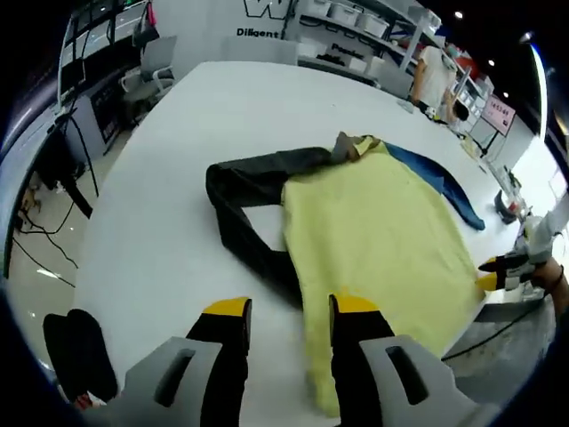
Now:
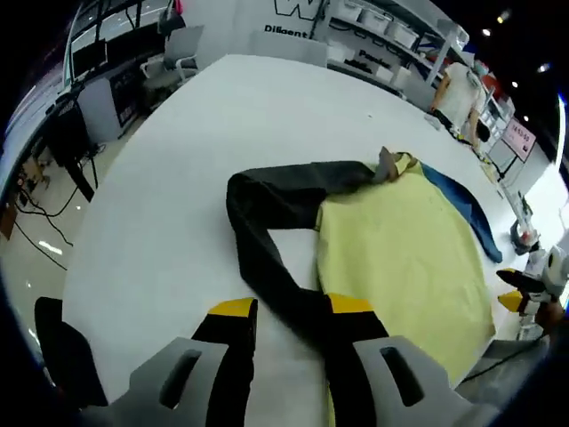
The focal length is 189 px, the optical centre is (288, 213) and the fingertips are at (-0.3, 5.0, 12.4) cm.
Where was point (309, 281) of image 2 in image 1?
[278, 245]
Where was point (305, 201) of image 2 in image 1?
[271, 182]
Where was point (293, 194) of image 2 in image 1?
[260, 177]
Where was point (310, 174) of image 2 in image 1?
[275, 161]
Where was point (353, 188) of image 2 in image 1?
[314, 168]
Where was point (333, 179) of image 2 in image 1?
[297, 163]
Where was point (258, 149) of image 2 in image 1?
[232, 145]
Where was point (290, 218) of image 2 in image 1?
[259, 197]
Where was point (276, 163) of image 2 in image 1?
[247, 155]
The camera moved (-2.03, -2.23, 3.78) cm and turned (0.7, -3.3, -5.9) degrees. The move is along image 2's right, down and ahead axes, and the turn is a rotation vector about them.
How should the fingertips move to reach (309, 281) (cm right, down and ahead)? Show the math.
In image 1: (278, 245)
Lens distortion: too large to triangulate
Depth: about 15.1 cm
Right of the camera: about 1.8 cm
Down from the camera: about 5.7 cm
From the fingertips = (right, down, depth) - fingertips = (1.8, 5.7, 15.1) - (-0.3, 5.0, 12.4) = (2.1, 0.7, 2.7) cm
Between the fingers? no
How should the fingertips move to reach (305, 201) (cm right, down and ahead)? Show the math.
In image 1: (271, 182)
Lens distortion: small
With the camera's turn undone = (271, 182) rotated by (-0.7, 3.3, 5.9) degrees = (285, 183)
Disparity in x = 285 - 305 = -20 px
Pixels from centre = 285 - 288 = -3 px
Depth = (focal length * move right - pixels from centre * move ahead) / disparity = (189 * (-2.03) - (-3) * 3.78) / (-20) = (-383.67 - (-11.34)) / (-20) = -372.33 / (-20) = 18.6 cm
Right of the camera = (x - centre x) * depth / focal length = (305 - 288) * 18.6 / 189 = 1.7 cm
Down from the camera = (y - centre y) * depth / focal length = (201 - 213) * 18.6 / 189 = -1.2 cm
From the fingertips = (right, down, depth) - fingertips = (1.7, -1.2, 18.6) - (-0.3, 5.0, 12.4) = (2.0, -6.2, 6.2) cm
Between the fingers? no
